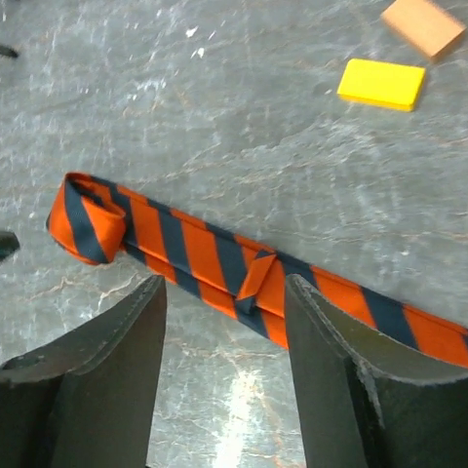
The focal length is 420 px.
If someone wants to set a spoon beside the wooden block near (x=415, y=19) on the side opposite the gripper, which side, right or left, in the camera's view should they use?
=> right
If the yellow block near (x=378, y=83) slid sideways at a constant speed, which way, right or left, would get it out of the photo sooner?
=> right
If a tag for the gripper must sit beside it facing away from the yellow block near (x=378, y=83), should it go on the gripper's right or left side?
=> left
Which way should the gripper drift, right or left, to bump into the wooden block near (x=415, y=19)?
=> right
